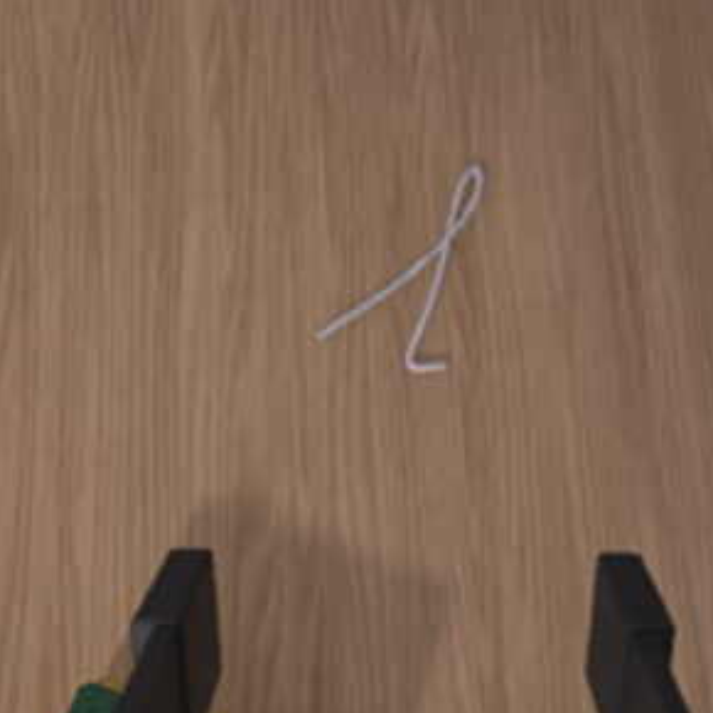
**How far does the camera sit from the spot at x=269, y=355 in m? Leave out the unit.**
0.394

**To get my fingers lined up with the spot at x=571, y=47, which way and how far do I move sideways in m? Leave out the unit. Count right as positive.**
0.088

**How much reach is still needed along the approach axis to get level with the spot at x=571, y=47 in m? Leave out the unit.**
0.370

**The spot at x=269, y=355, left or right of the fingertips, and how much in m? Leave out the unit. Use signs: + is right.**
-0.065

